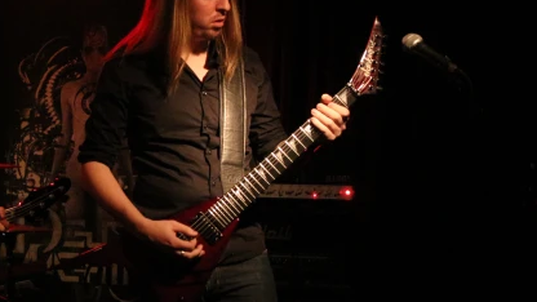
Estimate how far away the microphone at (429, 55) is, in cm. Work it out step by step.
Edge pixels: (401, 39), (459, 68)
Real size across the view ≈ 22.0 cm
Size in pixels = √((459 - 401)² + (68 - 39)²) = 65 px
Focal length ≈ 890 px
Distance = focal length · real size / size in pixels = 890 · 22.0 / 65 = 301.2 cm
